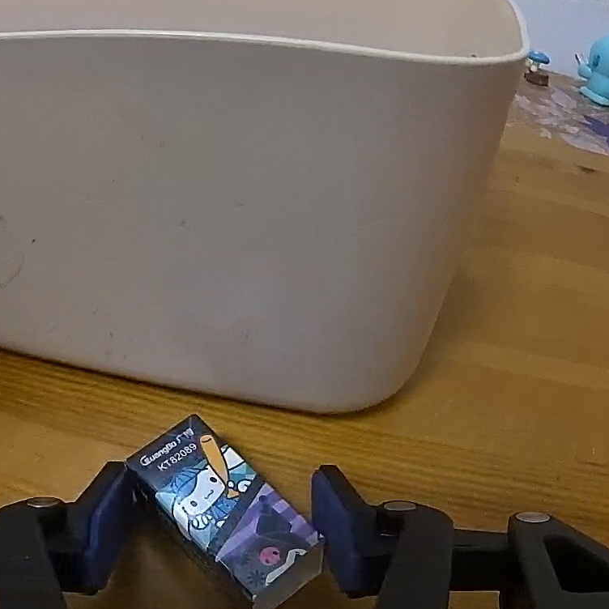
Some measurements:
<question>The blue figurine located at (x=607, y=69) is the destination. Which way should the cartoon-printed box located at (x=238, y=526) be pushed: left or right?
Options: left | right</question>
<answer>right</answer>
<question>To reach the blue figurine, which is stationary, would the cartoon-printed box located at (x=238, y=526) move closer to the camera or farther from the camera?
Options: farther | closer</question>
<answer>farther</answer>
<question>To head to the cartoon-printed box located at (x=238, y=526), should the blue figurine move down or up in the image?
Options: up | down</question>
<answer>down</answer>
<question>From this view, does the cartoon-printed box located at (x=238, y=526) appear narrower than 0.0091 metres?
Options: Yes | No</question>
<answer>No</answer>
